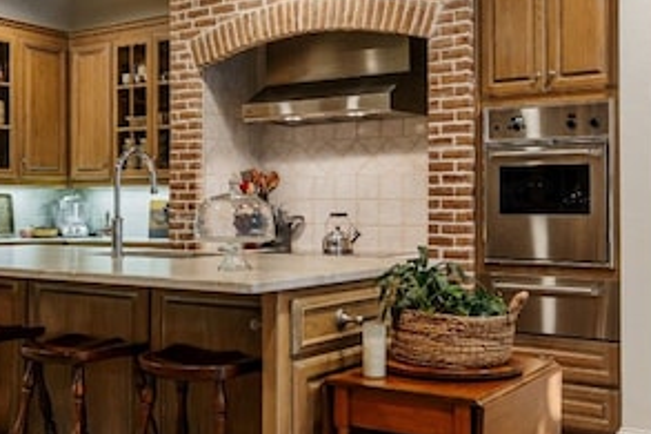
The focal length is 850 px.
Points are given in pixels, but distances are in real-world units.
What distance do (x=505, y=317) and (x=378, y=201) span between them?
8.68 ft

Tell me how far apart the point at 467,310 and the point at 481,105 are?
2082mm

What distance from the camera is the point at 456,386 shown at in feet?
7.90

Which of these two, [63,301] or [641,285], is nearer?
[63,301]

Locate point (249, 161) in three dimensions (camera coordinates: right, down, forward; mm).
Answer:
(-509, -371, 5631)

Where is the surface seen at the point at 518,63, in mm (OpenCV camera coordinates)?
(944, -758, 4279)

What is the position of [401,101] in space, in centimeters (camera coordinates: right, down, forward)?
(42, -65, 481)

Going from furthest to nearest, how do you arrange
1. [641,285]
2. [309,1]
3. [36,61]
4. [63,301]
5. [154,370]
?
[36,61] > [309,1] > [641,285] > [63,301] > [154,370]

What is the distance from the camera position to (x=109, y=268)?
2899mm

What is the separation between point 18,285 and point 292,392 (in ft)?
4.91

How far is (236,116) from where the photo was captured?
5587 mm

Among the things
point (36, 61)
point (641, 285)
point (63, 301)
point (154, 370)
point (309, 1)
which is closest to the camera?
point (154, 370)

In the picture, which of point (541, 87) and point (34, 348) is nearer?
point (34, 348)

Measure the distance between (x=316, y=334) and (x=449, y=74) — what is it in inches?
87.2

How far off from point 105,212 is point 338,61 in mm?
2573

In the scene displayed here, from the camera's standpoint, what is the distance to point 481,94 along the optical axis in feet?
14.4

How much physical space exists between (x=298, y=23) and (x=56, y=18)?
8.98 ft

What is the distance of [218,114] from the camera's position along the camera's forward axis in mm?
5434

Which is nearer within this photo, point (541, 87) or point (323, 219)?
point (541, 87)

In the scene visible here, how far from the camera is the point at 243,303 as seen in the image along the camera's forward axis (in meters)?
2.80

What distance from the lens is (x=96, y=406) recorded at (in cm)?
325

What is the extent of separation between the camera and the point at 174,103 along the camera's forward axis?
5.42 m

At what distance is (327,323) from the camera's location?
8.76 ft
